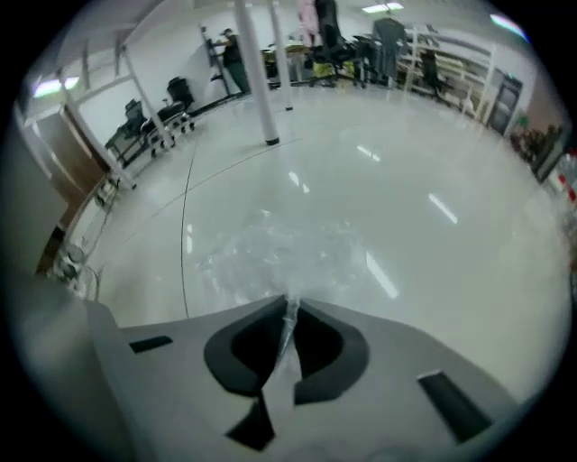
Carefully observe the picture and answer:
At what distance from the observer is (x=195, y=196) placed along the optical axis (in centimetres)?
22.3

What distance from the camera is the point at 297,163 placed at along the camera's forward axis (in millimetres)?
217

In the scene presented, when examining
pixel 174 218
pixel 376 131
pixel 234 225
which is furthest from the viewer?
pixel 376 131

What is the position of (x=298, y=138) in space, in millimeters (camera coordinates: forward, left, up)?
(270, -18, 204)

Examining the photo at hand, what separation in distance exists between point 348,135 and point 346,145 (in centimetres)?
5.3

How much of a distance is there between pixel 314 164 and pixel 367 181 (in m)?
0.09

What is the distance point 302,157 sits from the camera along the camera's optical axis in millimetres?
225

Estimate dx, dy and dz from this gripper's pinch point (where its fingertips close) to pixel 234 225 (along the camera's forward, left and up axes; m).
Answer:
(0.064, 0.066, 0.059)

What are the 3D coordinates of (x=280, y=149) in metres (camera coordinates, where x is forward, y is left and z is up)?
(0.253, 0.020, 0.164)

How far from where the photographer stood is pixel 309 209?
16.9 cm

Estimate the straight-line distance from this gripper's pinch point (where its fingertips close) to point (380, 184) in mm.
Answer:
192

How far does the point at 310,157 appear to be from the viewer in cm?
22.1

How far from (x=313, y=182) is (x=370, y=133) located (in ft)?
0.75

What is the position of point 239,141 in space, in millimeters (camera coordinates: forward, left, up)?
(322, 141, 243)

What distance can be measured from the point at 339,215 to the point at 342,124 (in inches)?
11.86

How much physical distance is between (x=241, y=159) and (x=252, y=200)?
14.1 centimetres

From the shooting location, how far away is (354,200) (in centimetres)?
16.5

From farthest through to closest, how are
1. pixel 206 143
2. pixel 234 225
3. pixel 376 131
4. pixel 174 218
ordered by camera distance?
1. pixel 206 143
2. pixel 376 131
3. pixel 174 218
4. pixel 234 225

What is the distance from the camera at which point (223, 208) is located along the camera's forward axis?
0.19 metres

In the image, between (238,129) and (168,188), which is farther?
(238,129)

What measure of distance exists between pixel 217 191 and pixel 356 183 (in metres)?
0.22

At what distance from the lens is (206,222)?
0.596 feet

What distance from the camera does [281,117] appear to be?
0.38 metres

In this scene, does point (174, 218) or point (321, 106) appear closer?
point (174, 218)

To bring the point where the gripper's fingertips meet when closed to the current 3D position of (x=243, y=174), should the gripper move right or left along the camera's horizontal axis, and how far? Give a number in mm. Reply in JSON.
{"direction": "left", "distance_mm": 77}
